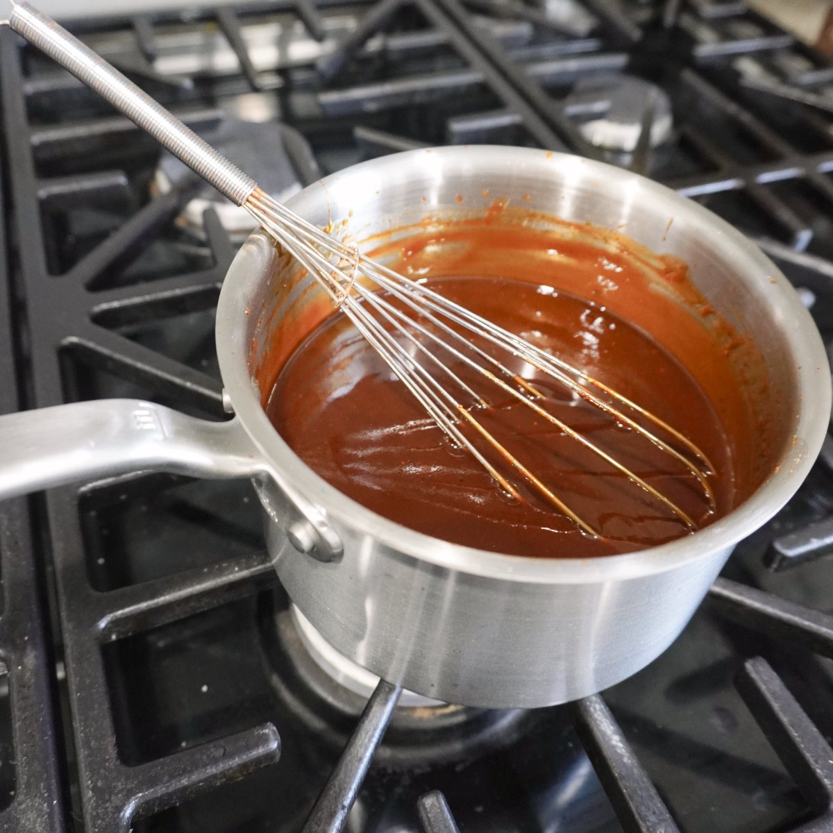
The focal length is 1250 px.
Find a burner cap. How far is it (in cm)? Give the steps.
Position in the image: (250, 159)
Opposite edges: (180, 216), (300, 134)
Size in pixels = √((300 - 180)² + (216 - 134)²) = 145 px
Physical size ≈ 4.8 cm
Distance from the camera = focal length × physical size / size in pixels = 1250 × 4.8 / 145 = 41.4 cm
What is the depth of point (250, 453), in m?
0.272
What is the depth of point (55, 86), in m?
0.441
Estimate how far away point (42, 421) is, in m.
0.265
